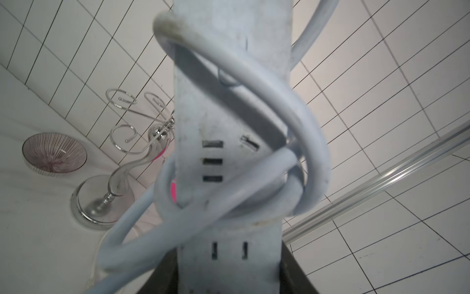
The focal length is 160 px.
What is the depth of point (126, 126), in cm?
52.1
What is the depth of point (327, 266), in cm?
43.5
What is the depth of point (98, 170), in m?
0.499
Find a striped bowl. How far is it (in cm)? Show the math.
Position in the image: (54, 154)
Opposite edges: (52, 132), (56, 175)
Apparent size = √((56 - 52)² + (175 - 132)²) = 43 px
True size ≈ 10.2 cm
Distance from the camera = focal length × true size / apparent size = 160 × 10.2 / 43 = 38.0 cm
